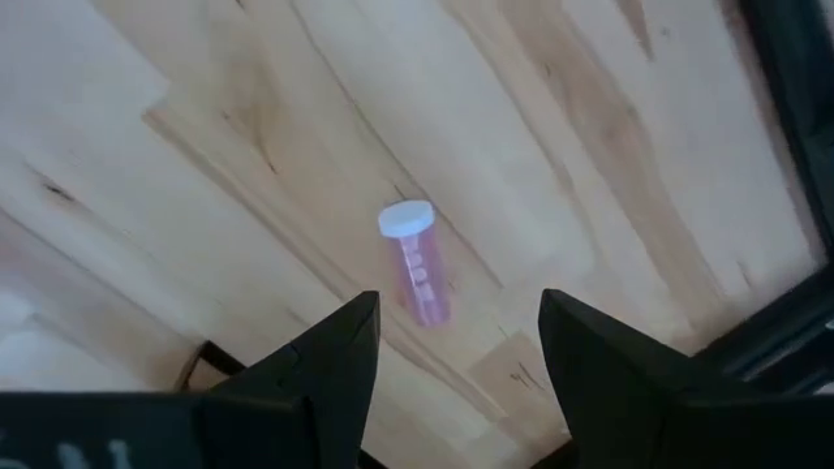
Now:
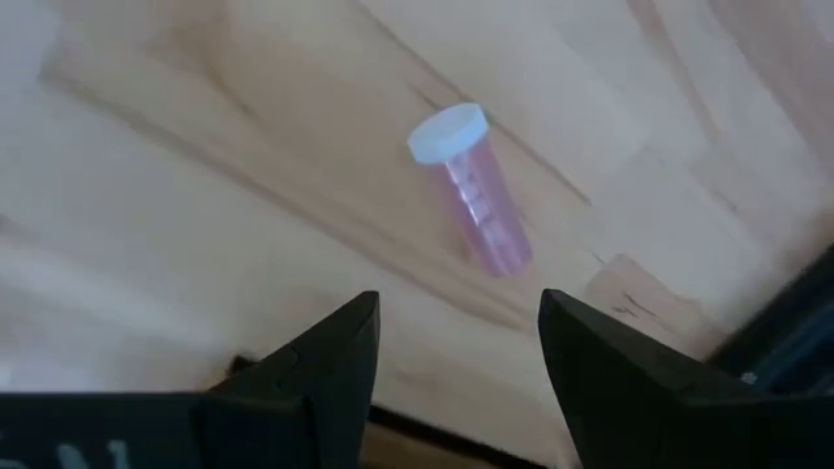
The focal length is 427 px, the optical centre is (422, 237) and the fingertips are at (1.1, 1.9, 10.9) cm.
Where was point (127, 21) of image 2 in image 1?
[213, 96]
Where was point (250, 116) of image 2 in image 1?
[275, 174]
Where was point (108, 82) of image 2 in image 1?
[185, 128]
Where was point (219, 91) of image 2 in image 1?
[260, 154]
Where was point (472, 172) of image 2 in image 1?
[418, 248]
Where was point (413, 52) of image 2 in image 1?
[397, 160]
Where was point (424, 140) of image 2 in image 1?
[388, 218]
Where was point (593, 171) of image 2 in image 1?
[507, 266]
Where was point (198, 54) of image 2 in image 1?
[253, 127]
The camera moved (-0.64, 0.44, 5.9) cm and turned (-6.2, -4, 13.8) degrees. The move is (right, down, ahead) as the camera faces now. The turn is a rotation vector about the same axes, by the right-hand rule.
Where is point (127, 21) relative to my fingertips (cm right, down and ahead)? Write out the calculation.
Match in image 1: (213, 96)
Lens distortion: small
With the camera's turn undone = (213, 96) rotated by (6.2, 4, -13.8) degrees = (209, 101)
Disparity in x = 209 - 127 = 82 px
Pixels from centre = 209 - 422 = -213 px
Depth = (focal length * move right - pixels from centre * move ahead) / disparity = (427 * (-0.64) - (-213) * 5.9) / 82 = (-273.28 - (-1256.7)) / 82 = 983.42 / 82 = 12.0 cm
Right of the camera: about -8.4 cm
Down from the camera: about -6.2 cm
From the fingertips = (right, down, depth) - fingertips = (-8.4, -6.2, 12.0) - (1.1, 1.9, 10.9) = (-9.5, -8.1, 1.1) cm
If I closed now, would that point be between the fingertips? no
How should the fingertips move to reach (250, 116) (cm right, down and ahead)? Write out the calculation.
Match in image 1: (275, 174)
Lens distortion: small
With the camera's turn undone = (275, 174) rotated by (6.2, 4, -13.8) degrees = (289, 162)
Disparity in y = 162 - 116 = 46 px
Pixels from centre = 162 - 237 = -75 px
Depth = (focal length * move down - pixels from centre * move ahead) / disparity = (427 * 0.44 - (-75) * 5.9) / 46 = (187.88 - (-442.5)) / 46 = 630.38 / 46 = 13.7 cm
Right of the camera = (x - centre x) * depth / focal length = (250 - 422) * 13.7 / 427 = -5.5 cm
Down from the camera = (y - centre y) * depth / focal length = (116 - 237) * 13.7 / 427 = -3.9 cm
From the fingertips = (right, down, depth) - fingertips = (-5.5, -3.9, 13.7) - (1.1, 1.9, 10.9) = (-6.6, -5.8, 2.8) cm
If I closed now, would that point be between the fingertips? no
